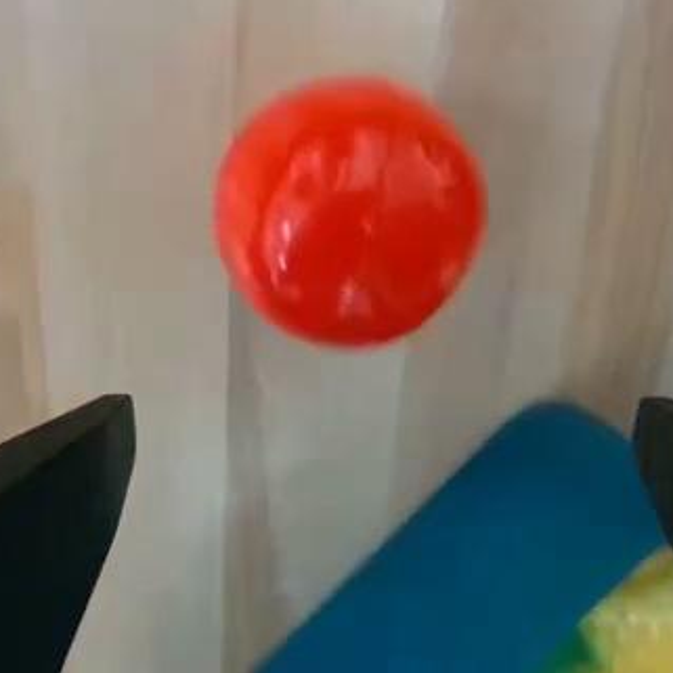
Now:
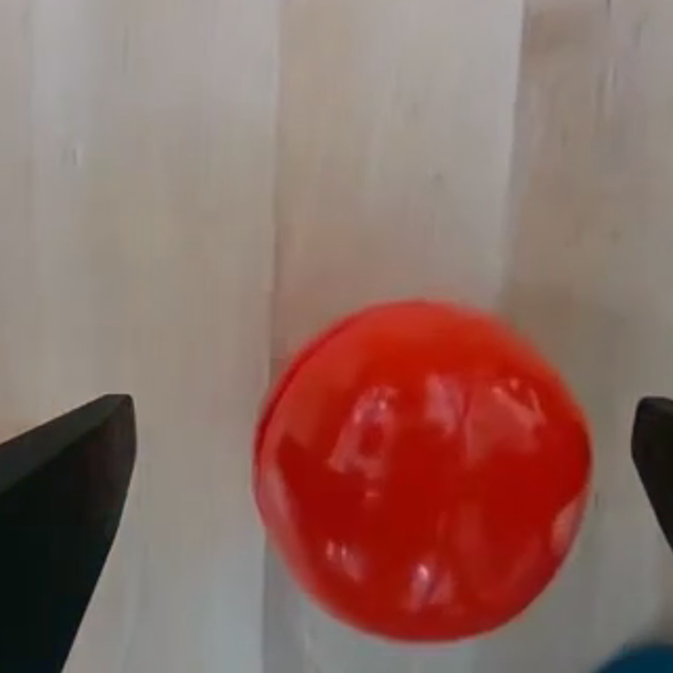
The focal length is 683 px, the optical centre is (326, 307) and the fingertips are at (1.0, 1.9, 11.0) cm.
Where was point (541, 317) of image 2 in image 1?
[470, 115]
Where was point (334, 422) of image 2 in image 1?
[275, 173]
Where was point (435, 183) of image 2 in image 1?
out of view
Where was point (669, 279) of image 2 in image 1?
[587, 90]
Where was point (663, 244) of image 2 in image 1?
[583, 56]
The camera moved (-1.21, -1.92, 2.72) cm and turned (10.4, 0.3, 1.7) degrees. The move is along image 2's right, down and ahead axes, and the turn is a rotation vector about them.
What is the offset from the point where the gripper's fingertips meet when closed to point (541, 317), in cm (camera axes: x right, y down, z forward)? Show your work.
Match in image 1: (470, 115)
Lens distortion: small
With the camera's turn undone = (470, 115) rotated by (-10.4, -0.3, -1.7) degrees = (458, 240)
Parallax in x = 458 - 541 = -83 px
Pixels from centre = 458 - 326 = 132 px
Depth = (focal length · move right - pixels from centre · move ahead) / parallax = (683 · (-1.21) - 132 · 2.72) / (-83) = (-826.43 - 359.04) / (-83) = -1185.47 / (-83) = 14.3 cm
Right of the camera = (x - centre x) · depth / focal length = (541 - 326) · 14.3 / 683 = 4.5 cm
Down from the camera = (y - centre y) · depth / focal length = (317 - 307) · 14.3 / 683 = 0.2 cm
From the fingertips = (right, down, depth) - fingertips = (4.5, 0.2, 14.3) - (1.0, 1.9, 11.0) = (3.5, -1.7, 3.3) cm
Between the fingers? no
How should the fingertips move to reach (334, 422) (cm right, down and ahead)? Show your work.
Match in image 1: (275, 173)
Lens distortion: small
With the camera's turn undone = (275, 173) rotated by (-10.4, -0.3, -1.7) degrees = (270, 300)
Parallax in y = 300 - 422 = -122 px
Pixels from centre = 300 - 307 = -7 px
Depth = (focal length · move down - pixels from centre · move ahead) / parallax = (683 · (-1.92) - (-7) · 2.72) / (-122) = (-1311.36 - (-19.04)) / (-122) = -1292.32 / (-122) = 10.6 cm
Right of the camera = (x - centre x) · depth / focal length = (334 - 326) · 10.6 / 683 = 0.1 cm
Down from the camera = (y - centre y) · depth / focal length = (422 - 307) · 10.6 / 683 = 1.8 cm
From the fingertips = (right, down, depth) - fingertips = (0.1, 1.8, 10.6) - (1.0, 1.9, 11.0) = (-0.9, -0.1, -0.4) cm
Between the fingers? yes
